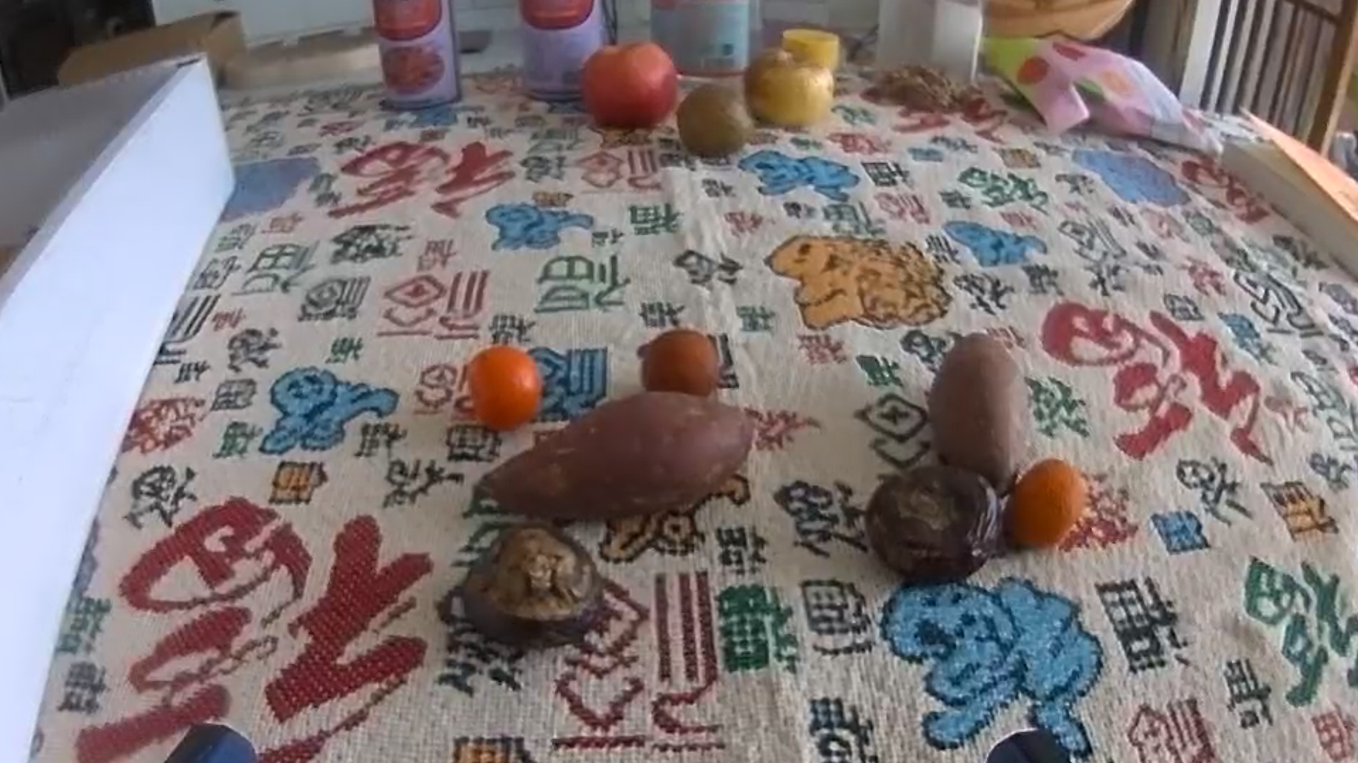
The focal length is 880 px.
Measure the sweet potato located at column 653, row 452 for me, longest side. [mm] Roughly 90 millimetres
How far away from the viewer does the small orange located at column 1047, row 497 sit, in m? Roughly 0.271 metres
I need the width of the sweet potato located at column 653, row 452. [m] Roughly 0.038 metres
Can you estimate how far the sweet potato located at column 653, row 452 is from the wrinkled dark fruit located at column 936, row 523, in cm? Roughly 9.5 centimetres
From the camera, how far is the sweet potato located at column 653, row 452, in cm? Roughly 28.5 centimetres
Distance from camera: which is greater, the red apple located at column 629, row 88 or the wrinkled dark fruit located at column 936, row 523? The red apple
